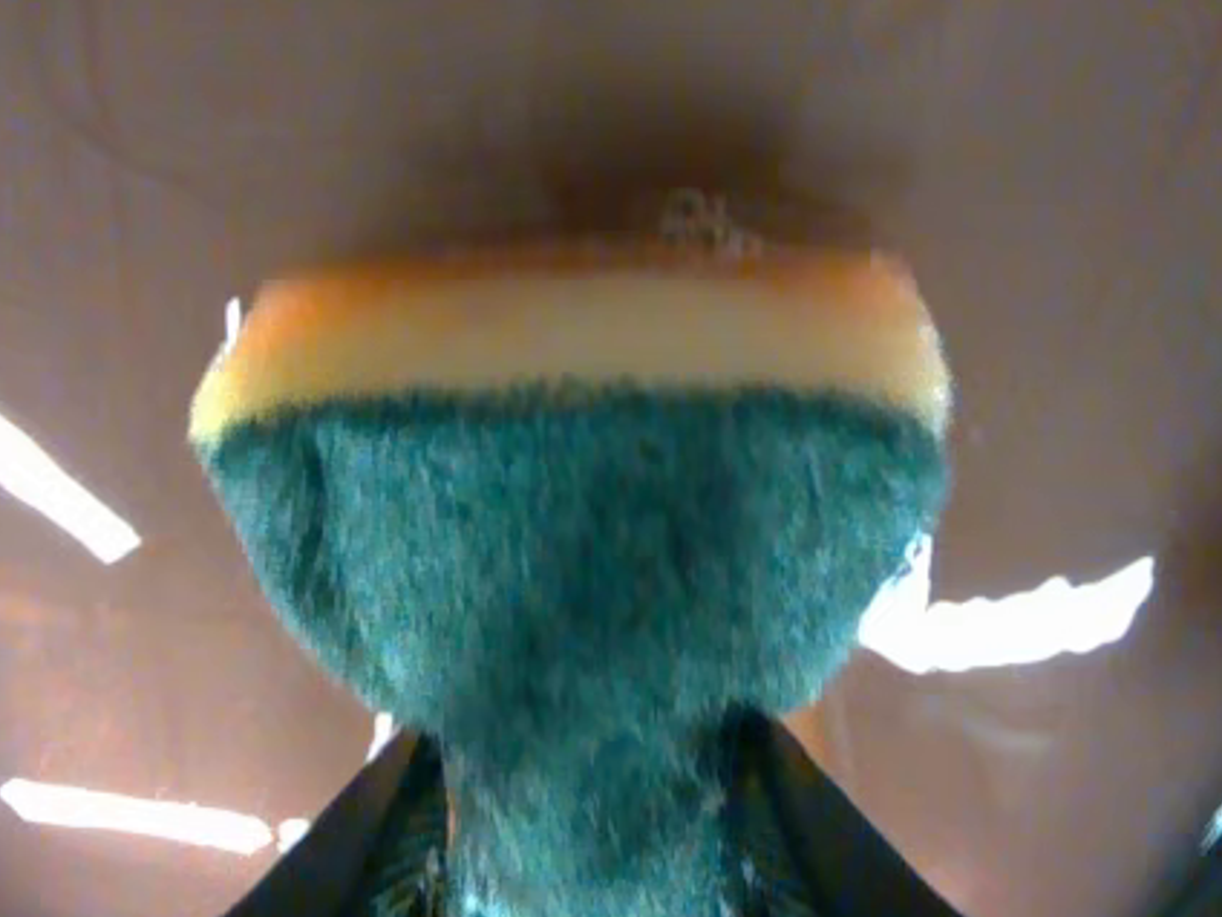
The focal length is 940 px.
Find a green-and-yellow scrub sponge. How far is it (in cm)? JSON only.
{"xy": [572, 546], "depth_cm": 6.6}
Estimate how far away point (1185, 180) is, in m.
0.076
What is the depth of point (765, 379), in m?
0.062
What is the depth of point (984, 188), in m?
0.077
